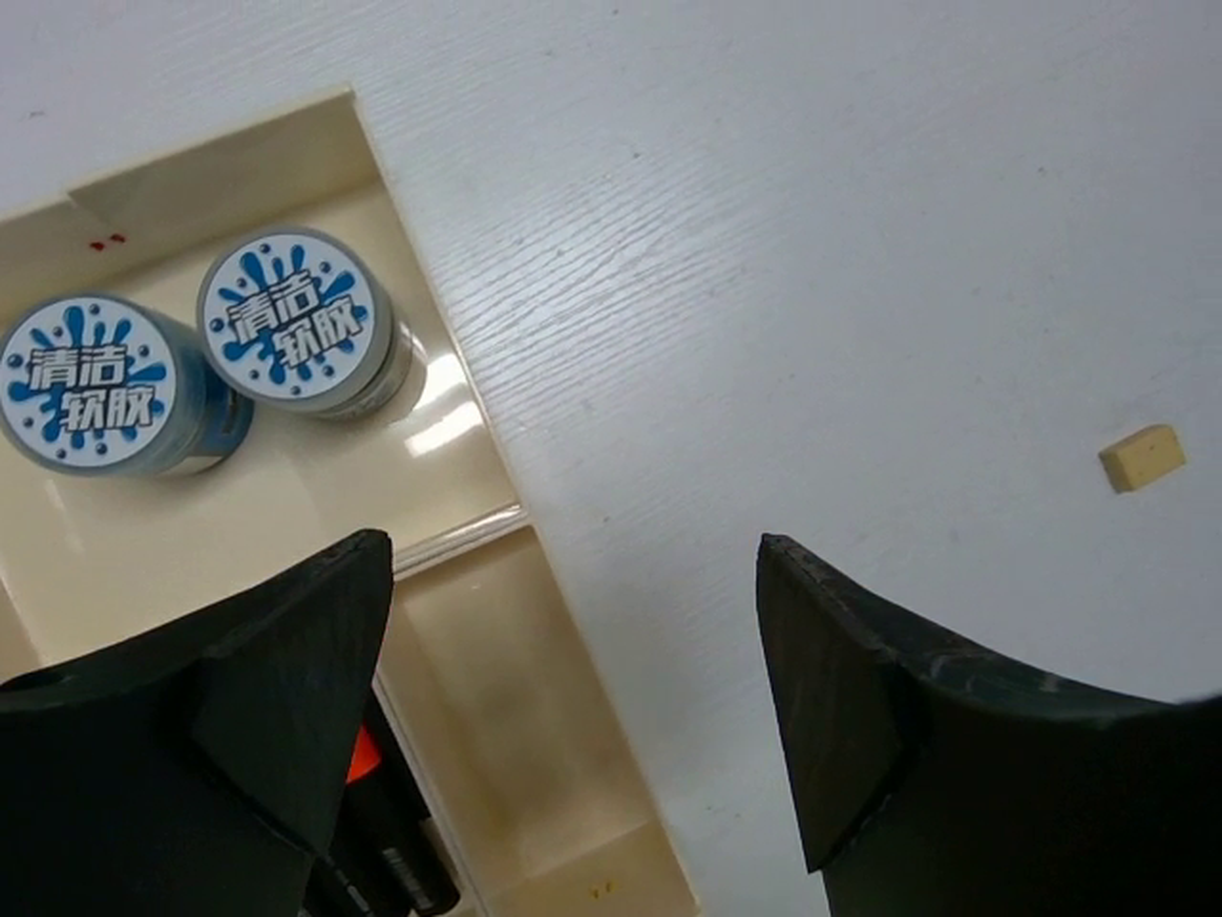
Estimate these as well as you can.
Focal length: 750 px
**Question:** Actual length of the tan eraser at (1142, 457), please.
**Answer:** Approximately 3.7 cm.

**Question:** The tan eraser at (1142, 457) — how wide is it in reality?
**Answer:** Approximately 2.5 cm.

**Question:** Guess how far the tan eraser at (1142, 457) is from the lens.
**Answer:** Approximately 36.4 cm.

